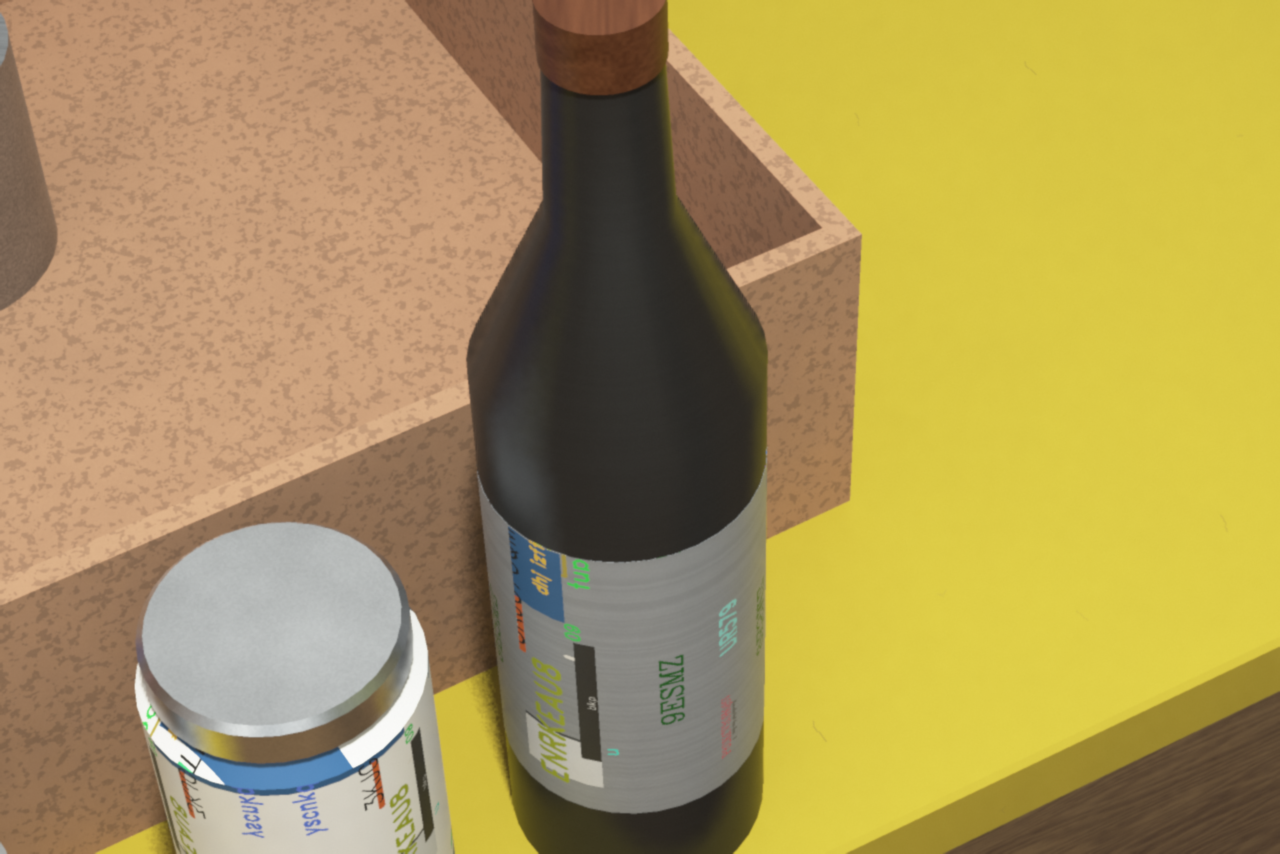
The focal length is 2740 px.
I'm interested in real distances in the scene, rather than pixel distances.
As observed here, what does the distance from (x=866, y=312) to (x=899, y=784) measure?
7.90 inches

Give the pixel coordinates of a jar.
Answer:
[290, 699]

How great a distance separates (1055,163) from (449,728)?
0.330m

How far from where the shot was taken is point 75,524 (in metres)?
0.898

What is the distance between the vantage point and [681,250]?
25.60 inches

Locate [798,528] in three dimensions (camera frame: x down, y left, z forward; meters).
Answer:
(0.033, -0.052, 0.893)

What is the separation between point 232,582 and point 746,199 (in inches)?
9.23

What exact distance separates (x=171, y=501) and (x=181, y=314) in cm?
8.8

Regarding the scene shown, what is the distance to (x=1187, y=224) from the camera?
98.5 centimetres

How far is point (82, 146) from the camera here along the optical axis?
1026mm

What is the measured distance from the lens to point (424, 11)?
106.3cm

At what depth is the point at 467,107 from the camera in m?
1.035

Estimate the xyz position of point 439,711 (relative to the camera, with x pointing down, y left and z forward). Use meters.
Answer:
(0.088, 0.062, 0.846)

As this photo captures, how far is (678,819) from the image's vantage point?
30.57 inches

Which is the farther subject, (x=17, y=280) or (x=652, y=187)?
(x=17, y=280)

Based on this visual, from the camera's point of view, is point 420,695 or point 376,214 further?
point 376,214

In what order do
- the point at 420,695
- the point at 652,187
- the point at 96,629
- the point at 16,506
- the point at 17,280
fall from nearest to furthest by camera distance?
the point at 652,187 → the point at 420,695 → the point at 96,629 → the point at 16,506 → the point at 17,280

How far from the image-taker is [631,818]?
0.772 meters
